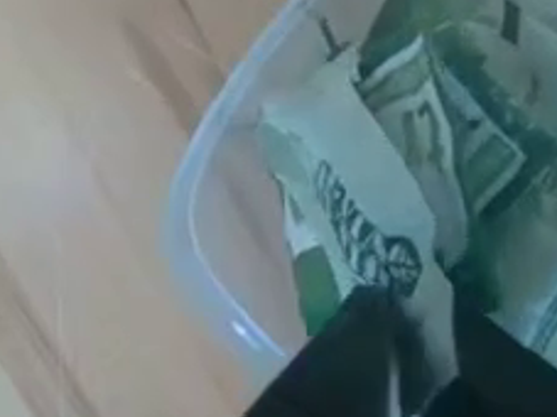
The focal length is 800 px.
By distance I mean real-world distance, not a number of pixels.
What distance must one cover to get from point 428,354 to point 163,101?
0.116 metres

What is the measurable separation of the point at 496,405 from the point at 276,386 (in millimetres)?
19

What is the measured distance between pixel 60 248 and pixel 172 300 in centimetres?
3.5

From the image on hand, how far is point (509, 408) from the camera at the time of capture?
2.62 inches

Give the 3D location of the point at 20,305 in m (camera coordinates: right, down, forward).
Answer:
(-0.074, 0.028, 0.236)

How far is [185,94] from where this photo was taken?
0.184m

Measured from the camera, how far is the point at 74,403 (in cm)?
24.4

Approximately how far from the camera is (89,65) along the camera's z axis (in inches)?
7.53

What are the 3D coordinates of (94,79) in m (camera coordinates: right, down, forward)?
(-0.044, -0.031, 0.192)

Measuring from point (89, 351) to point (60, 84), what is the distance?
0.079 meters

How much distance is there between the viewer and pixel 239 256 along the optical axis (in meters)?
0.195

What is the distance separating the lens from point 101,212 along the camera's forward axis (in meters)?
0.209

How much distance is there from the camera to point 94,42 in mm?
188

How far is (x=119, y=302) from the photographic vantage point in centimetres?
21.9

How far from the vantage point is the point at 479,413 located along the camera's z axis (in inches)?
2.76

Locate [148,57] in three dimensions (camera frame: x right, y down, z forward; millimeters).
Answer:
(-29, -35, 184)
